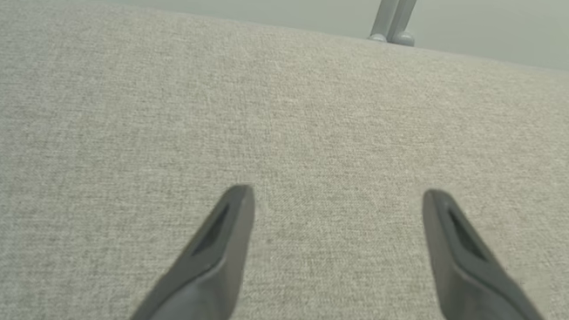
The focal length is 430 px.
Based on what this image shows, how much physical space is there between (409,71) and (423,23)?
41.0 cm

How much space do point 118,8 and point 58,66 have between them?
0.081 metres

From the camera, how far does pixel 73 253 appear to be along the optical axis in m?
0.145

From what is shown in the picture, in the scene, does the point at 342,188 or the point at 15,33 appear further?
the point at 15,33

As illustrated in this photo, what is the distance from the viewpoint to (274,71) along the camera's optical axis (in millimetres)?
255

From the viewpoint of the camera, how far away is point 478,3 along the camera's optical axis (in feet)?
2.110

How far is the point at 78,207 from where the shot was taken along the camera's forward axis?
0.159 m

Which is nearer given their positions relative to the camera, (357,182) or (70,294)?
(70,294)

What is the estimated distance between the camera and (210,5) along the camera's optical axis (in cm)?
56.6

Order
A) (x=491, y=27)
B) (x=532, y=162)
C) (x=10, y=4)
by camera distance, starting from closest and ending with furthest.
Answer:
(x=532, y=162)
(x=10, y=4)
(x=491, y=27)

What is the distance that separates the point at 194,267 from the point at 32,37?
21.3 cm

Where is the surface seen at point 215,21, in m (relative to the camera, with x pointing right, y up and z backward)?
(-0.045, 0.093, -0.294)

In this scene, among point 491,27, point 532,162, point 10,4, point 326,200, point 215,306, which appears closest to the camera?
point 215,306

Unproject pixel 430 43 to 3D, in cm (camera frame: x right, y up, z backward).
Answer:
(23.5, 18.9, -67.4)

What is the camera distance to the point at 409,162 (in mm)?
210

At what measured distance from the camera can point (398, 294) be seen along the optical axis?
152 millimetres

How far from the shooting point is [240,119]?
0.213 metres

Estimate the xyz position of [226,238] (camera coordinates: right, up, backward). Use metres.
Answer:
(-0.012, -0.016, -0.087)

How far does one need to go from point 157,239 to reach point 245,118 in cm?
8.2

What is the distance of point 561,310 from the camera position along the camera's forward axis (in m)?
0.157

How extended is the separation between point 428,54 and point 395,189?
0.572 feet

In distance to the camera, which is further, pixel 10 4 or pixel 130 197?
pixel 10 4

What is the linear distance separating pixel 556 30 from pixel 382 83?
0.613m
